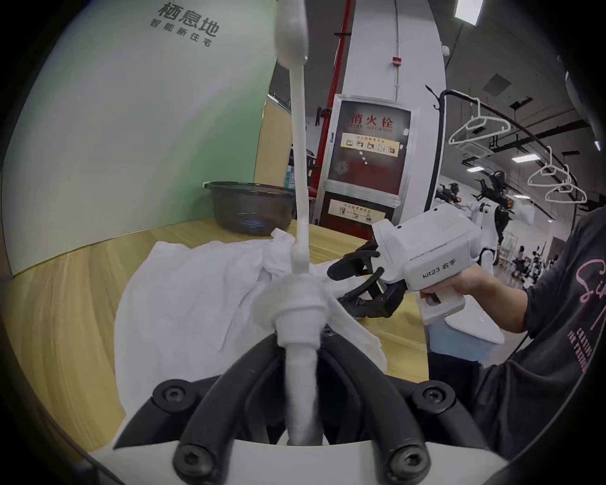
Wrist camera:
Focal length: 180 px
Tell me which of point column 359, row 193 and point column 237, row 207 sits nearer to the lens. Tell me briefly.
That would be point column 237, row 207.
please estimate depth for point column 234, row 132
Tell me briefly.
665mm from the camera.
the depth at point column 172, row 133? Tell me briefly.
Close to 428mm.
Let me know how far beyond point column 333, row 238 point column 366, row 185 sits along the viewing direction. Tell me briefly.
Point column 366, row 185 is 563mm farther back.
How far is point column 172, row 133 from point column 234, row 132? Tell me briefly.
Close to 301mm.
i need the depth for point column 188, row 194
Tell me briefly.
Around 578mm.
